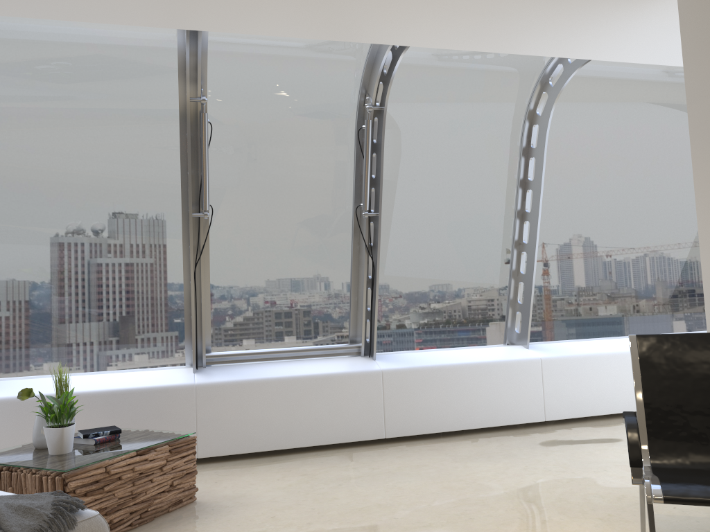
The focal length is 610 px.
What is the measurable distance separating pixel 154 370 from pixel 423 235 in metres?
2.63

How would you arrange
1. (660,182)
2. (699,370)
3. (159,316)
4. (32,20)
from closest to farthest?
1. (699,370)
2. (32,20)
3. (159,316)
4. (660,182)

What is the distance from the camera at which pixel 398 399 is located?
5.26 meters

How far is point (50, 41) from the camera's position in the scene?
4.33 m

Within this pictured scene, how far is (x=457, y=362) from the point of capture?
17.9 feet

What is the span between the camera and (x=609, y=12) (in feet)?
12.5

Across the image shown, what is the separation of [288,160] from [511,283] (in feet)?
8.11

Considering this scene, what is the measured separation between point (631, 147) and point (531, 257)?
1578 millimetres

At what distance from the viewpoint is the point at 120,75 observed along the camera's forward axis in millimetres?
4624

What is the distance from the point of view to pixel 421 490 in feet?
12.6

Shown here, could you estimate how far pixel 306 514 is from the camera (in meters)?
3.49

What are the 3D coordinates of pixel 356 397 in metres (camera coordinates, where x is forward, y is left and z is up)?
(5.16, -0.01, -1.11)

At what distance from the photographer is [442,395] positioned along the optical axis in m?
5.36

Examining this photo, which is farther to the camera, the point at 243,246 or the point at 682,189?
the point at 682,189

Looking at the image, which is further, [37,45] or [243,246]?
[243,246]

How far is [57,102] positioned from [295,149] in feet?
6.04

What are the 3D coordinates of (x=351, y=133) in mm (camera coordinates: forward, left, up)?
(5296, 33, 1144)

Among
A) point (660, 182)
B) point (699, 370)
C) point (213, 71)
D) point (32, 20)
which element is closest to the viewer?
point (699, 370)

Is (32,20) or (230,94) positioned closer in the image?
(32,20)

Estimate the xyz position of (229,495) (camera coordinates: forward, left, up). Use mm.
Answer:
(3932, 800, -1470)

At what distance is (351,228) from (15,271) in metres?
2.72

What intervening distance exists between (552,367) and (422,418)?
1.36m

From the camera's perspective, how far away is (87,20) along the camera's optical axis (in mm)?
3582
